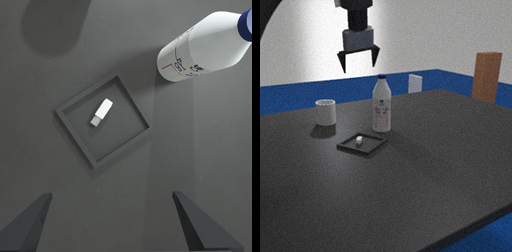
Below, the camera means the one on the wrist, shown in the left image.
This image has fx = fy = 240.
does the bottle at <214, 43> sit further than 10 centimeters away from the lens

Yes

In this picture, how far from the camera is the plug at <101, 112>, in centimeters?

Around 38.9 centimeters

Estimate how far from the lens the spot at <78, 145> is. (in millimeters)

Around 402 millimeters

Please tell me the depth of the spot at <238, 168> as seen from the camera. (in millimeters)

Around 462 millimeters

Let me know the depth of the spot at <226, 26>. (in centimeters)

Around 25.2 centimeters

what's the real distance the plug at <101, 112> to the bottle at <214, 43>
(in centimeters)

Around 19.4 centimeters

